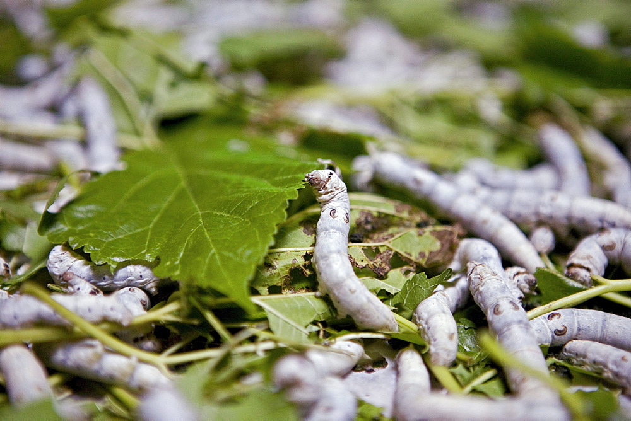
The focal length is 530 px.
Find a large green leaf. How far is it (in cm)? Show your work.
Location: (185, 213)
Endpoints: (41, 226), (295, 196)
Span in pixels = sqrt((295 - 41)**2 + (226 - 196)**2) = 256 px
Physical span ~ 7.9 cm
Distance from the camera = focal length * physical span / span in pixels = 530 * 7.9 / 256 = 16.4 cm
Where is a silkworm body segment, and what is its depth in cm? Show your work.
Location: (338, 258)
Endpoints: (314, 171), (365, 328)
Span in pixels = sqrt((365 - 314)**2 + (328 - 171)**2) = 165 px
Physical span ~ 4.6 cm
Distance from the camera = focal length * physical span / span in pixels = 530 * 4.6 / 165 = 14.8 cm
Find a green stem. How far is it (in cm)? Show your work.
Location: (91, 328)
Endpoints: (23, 286), (163, 364)
Span in pixels = sqrt((163 - 23)**2 + (364 - 286)**2) = 160 px
Physical span ~ 4.0 cm
Distance from the camera = focal length * physical span / span in pixels = 530 * 4.0 / 160 = 13.2 cm
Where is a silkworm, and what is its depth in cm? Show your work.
Location: (457, 207)
Endpoints: (373, 154), (543, 265)
Span in pixels = sqrt((543 - 373)**2 + (265 - 154)**2) = 203 px
Physical span ~ 7.1 cm
Distance from the camera = focal length * physical span / span in pixels = 530 * 7.1 / 203 = 18.5 cm
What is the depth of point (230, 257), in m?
0.139
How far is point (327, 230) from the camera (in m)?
0.152
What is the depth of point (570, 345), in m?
0.151
